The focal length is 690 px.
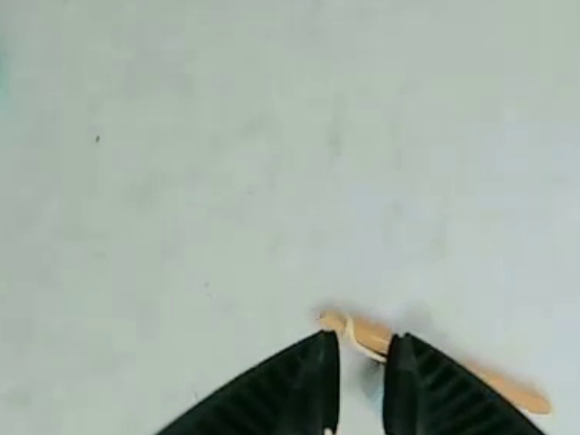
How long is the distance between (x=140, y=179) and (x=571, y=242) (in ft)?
0.692

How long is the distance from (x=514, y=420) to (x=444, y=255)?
0.715 feet

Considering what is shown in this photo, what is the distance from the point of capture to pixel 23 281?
267mm

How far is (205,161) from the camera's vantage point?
280 millimetres

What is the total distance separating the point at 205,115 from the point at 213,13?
3.9 centimetres

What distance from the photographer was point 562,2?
0.318 metres

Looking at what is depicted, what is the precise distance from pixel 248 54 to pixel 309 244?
0.082 meters

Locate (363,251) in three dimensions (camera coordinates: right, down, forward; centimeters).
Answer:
(3.3, 1.5, 30.5)

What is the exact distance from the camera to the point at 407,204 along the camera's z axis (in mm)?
308

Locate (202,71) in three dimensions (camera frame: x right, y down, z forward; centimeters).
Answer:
(-3.3, -5.6, 27.5)

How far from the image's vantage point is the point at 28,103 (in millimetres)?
260

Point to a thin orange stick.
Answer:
(522, 397)

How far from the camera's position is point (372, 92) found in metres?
0.296

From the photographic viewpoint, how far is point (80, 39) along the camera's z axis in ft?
0.860

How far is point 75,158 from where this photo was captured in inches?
10.50
